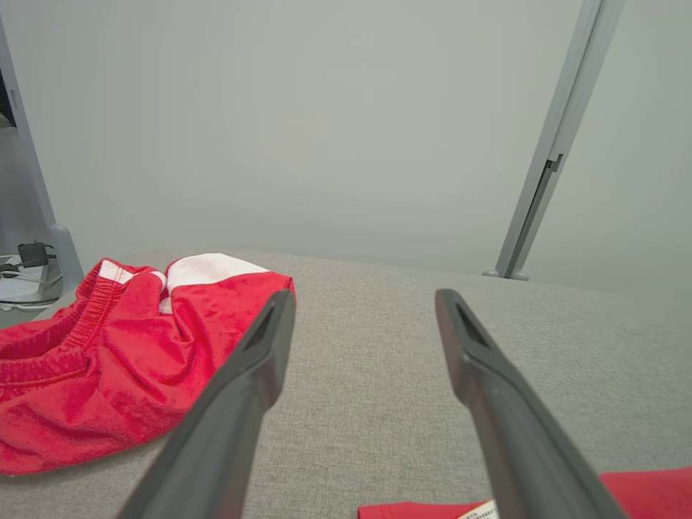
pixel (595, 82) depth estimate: 59.4 centimeters
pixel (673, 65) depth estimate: 56.4 centimeters
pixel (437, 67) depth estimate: 60.5 centimeters
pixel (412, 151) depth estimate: 67.3 centimeters
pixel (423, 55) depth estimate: 59.8 centimeters
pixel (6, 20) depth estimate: 62.1 centimeters
